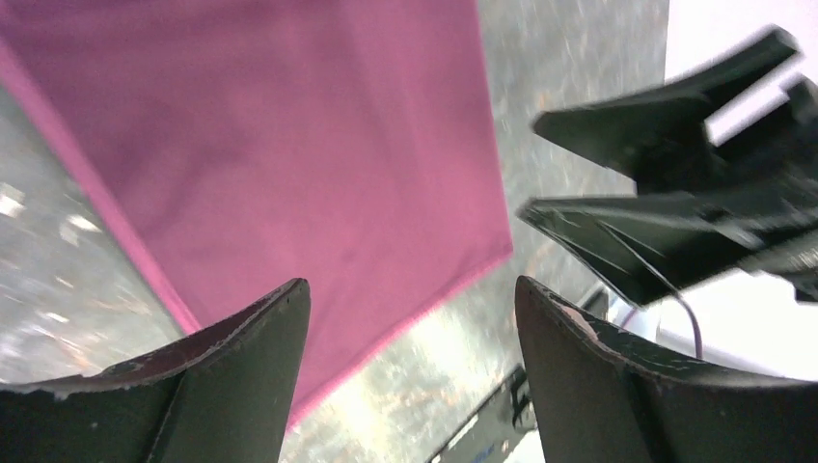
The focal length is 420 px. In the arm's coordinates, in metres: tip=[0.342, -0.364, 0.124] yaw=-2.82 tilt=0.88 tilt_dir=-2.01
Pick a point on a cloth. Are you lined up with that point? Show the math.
Cloth: pixel (265, 127)
Where the gripper would land if it went straight down: (280, 221)
Gap right in the image ≈ -0.004 m
Gap up in the image ≈ 0.052 m
Image right, in the arm's axes = (cos(yaw), sin(yaw)) = (cos(-2.82), sin(-2.82)) = (-0.949, -0.316)
Image up, in the arm's axes = (-sin(yaw), cos(yaw)) = (0.316, -0.949)
Move = gap right × image right + gap up × image up = -0.004 × (-0.949, -0.316) + 0.052 × (0.316, -0.949) = (0.020, -0.048) m
Target = tip + move = (0.342, -0.364) + (0.020, -0.048) = (0.362, -0.412) m
Distance to move = √(0.020² + (-0.048)²) = 0.052 m
Lined up (within 0.02 m)? 0.052 ≥ 0.02, so no
